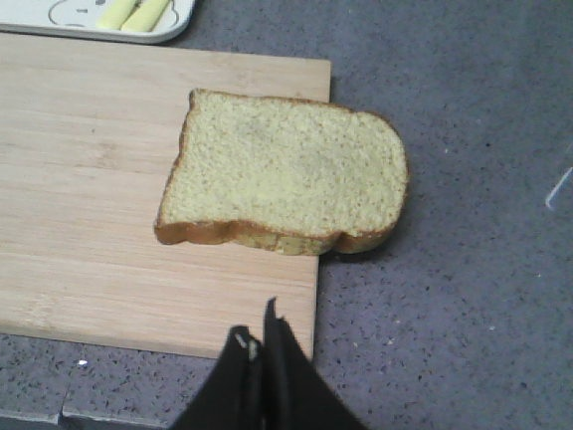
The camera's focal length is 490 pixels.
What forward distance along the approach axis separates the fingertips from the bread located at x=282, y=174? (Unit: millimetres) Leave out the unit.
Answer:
187
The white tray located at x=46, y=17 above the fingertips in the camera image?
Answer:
yes
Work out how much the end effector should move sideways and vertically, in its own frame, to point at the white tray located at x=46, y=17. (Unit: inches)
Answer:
7.3 to the left; 3.6 up
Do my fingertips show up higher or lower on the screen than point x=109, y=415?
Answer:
higher
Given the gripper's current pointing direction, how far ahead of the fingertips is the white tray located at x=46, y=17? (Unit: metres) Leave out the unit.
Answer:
0.368
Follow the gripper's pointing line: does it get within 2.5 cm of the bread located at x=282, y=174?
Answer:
yes
